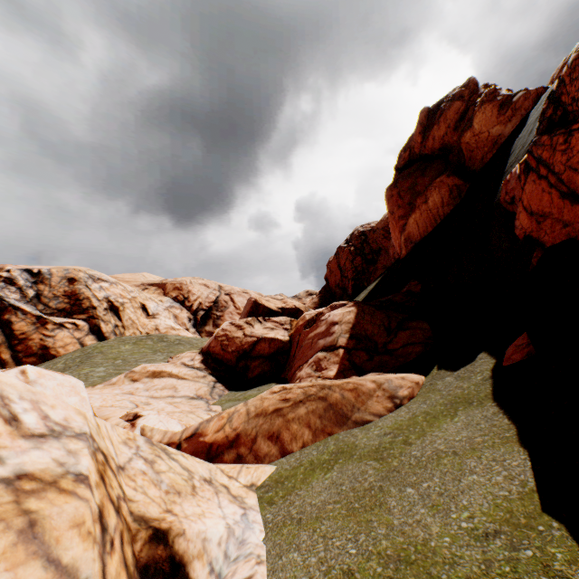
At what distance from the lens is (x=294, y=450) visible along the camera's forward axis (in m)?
7.42

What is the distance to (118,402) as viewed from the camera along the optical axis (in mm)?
12477

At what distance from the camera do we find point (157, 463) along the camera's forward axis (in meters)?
4.87

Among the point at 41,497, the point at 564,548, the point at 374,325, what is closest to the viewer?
the point at 41,497

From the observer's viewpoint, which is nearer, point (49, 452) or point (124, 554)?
point (49, 452)

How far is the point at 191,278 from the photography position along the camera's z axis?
238ft

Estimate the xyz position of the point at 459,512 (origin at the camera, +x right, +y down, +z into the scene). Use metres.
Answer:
(2.41, 3.16, 4.11)

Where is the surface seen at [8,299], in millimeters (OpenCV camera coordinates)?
(-31929, 1183, 32906)

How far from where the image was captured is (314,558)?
4055mm

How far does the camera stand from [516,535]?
3531 millimetres

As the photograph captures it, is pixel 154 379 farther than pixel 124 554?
Yes

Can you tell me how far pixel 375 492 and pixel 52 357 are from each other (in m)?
40.6

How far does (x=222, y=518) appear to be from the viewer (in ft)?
15.2

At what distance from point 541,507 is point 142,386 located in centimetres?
1624

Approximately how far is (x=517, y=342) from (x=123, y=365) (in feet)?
85.3

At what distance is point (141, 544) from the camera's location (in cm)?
342

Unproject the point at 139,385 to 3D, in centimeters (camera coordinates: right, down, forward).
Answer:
(-802, 516, 1551)

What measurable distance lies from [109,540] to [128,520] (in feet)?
2.89

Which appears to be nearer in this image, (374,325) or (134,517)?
(134,517)

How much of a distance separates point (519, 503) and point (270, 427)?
5424 mm

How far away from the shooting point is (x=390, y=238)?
127 feet

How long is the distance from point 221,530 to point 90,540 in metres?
2.66

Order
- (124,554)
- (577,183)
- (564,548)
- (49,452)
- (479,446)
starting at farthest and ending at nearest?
(577,183), (479,446), (564,548), (124,554), (49,452)
